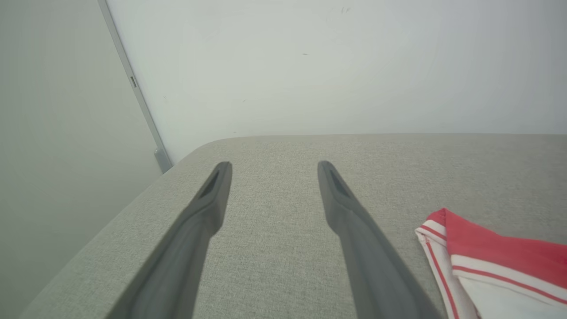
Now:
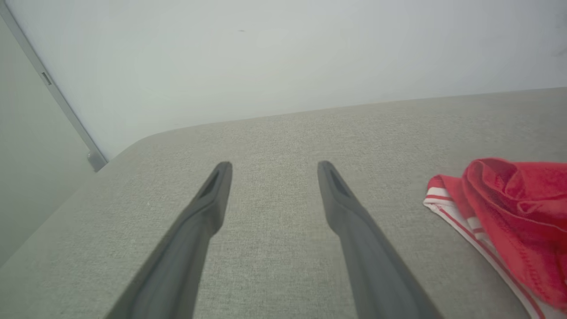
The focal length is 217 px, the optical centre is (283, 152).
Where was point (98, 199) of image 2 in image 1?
[178, 192]
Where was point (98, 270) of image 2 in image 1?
hidden
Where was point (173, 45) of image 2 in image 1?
[244, 63]
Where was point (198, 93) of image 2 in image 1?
[259, 107]
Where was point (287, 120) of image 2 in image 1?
[346, 141]
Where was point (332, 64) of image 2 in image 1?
[391, 89]
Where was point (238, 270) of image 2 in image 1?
[312, 274]
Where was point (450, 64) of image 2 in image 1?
[518, 98]
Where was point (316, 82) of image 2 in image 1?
[372, 105]
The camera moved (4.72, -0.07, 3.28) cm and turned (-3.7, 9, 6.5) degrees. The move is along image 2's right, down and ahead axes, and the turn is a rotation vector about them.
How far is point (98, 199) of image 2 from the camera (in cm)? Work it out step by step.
In image 1: (178, 192)
Lens distortion: too large to triangulate
Estimated depth ≈ 31.5 cm
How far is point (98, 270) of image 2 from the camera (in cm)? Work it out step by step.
In image 1: hidden, so can't triangulate
Estimated depth ≈ 21.1 cm
